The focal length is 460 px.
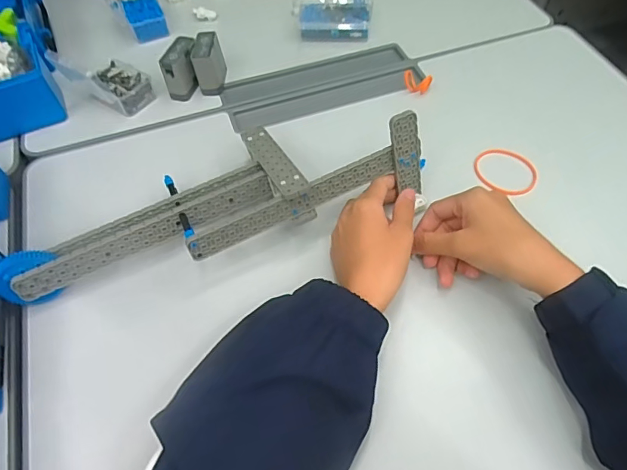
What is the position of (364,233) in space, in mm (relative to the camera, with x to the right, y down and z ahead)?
(40, -1, 365)

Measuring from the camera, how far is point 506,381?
0.362m

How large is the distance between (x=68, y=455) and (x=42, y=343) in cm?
9.6

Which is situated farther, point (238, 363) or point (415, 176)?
point (415, 176)

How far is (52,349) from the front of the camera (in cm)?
39.4

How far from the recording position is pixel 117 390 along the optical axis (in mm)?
381

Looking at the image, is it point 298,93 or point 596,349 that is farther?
point 298,93

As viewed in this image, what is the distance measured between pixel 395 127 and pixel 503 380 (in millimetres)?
225

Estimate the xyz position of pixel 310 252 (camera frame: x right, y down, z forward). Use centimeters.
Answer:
(-0.3, 1.6, 42.7)

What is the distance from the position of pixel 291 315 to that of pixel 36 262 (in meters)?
0.225

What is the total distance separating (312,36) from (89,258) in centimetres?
39.5

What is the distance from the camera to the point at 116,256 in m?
0.407

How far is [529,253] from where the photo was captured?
33.9 centimetres

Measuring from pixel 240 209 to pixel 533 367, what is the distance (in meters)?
0.286

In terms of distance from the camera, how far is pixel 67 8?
2.116 ft

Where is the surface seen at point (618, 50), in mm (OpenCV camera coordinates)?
(1029, -621, 1505)

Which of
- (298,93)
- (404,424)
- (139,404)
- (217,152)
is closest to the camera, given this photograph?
(404,424)

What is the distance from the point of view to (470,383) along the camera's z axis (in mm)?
362

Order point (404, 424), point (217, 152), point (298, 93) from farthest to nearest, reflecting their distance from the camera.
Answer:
point (298, 93) > point (217, 152) > point (404, 424)

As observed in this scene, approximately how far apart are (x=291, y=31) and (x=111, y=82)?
240 mm

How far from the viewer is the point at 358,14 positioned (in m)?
0.602

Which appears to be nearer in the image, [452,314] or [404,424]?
[404,424]

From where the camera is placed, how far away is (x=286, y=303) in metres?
0.355
